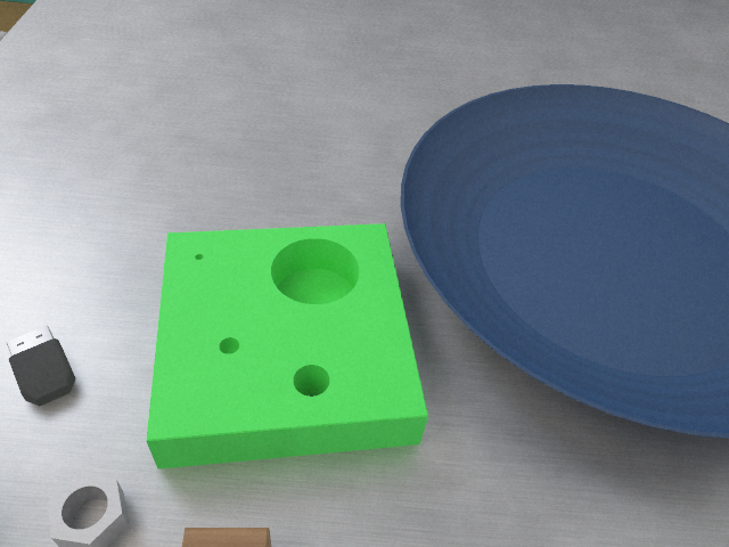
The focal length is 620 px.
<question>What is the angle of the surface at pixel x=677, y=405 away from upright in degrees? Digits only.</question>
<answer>60</answer>
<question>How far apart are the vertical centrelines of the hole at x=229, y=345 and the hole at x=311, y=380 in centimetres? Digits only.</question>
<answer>4</answer>
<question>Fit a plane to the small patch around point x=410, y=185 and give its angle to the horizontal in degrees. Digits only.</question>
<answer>49</answer>
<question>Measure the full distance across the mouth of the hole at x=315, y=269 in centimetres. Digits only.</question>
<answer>4</answer>
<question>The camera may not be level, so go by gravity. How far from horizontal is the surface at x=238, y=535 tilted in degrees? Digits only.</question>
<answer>3</answer>
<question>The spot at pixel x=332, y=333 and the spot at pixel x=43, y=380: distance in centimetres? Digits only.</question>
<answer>13</answer>
